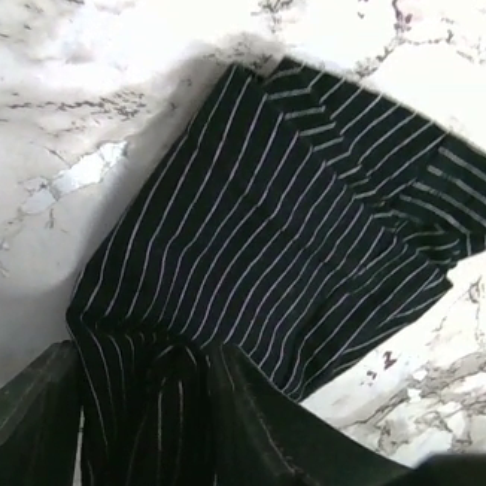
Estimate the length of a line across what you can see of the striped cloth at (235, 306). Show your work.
Real size: about 13.4 cm
Edge pixels: (82, 479), (409, 110)
Size in pixels = sqrt((409 - 82)^2 + (479 - 110)^2) = 493 px
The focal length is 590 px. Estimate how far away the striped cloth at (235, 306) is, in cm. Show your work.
Depth = focal length * real size / size in pixels = 590 * 13.4 / 493 = 16.0 cm
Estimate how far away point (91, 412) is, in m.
0.139
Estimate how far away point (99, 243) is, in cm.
15.0
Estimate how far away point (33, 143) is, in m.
0.131
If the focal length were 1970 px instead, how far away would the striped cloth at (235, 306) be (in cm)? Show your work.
Depth = focal length * real size / size in pixels = 1970 * 13.4 / 493 = 53.5 cm
